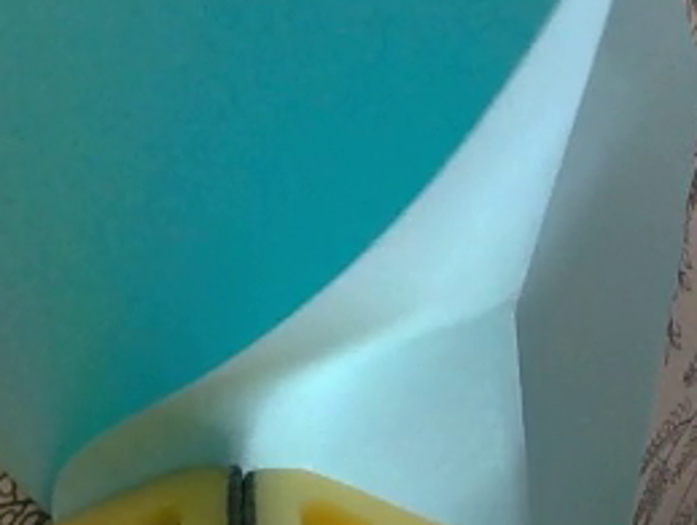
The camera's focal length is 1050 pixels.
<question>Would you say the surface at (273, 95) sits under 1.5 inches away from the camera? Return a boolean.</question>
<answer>False</answer>
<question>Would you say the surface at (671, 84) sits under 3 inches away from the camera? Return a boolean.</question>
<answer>False</answer>
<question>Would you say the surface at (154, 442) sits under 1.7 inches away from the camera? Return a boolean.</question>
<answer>False</answer>
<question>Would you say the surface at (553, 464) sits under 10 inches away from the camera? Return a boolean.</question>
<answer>True</answer>
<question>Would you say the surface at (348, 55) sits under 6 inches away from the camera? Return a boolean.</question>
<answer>True</answer>
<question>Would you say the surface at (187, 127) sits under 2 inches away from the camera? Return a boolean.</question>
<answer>False</answer>
